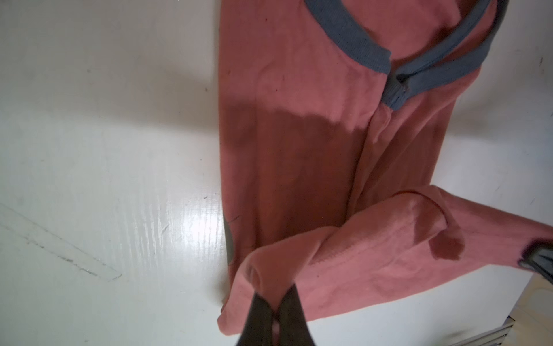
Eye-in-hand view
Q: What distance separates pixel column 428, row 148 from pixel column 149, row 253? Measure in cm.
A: about 27.8 cm
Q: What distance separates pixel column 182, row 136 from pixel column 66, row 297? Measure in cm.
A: about 14.7 cm
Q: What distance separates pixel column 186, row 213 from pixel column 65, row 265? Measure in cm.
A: about 8.9 cm
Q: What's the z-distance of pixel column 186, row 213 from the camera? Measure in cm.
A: about 15.4 cm
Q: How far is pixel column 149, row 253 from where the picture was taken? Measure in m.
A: about 0.155 m
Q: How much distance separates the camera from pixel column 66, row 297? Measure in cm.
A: about 14.6 cm
